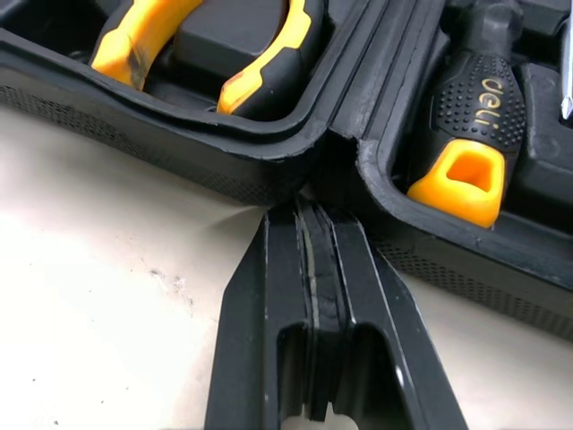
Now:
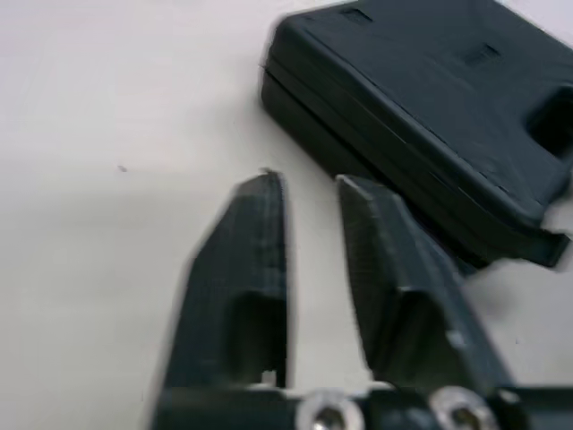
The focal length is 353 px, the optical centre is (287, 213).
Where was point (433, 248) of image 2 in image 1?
on the gripper
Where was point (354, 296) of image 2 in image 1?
on the gripper
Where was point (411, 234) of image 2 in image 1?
on the gripper
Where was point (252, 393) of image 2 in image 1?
on the gripper
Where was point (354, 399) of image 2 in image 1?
on the gripper
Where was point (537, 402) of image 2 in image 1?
on the gripper
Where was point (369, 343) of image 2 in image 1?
on the gripper
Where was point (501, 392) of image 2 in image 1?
on the gripper
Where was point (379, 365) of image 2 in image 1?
on the gripper
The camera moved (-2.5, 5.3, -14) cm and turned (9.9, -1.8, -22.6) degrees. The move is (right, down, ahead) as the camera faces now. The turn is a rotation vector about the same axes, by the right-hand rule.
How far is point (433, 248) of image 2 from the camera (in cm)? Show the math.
In image 1: it moves with the camera, so can't triangulate
Estimated depth ≈ 6.5 cm
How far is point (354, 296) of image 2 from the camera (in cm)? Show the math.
In image 1: it moves with the camera, so can't triangulate
Estimated depth ≈ 7.6 cm
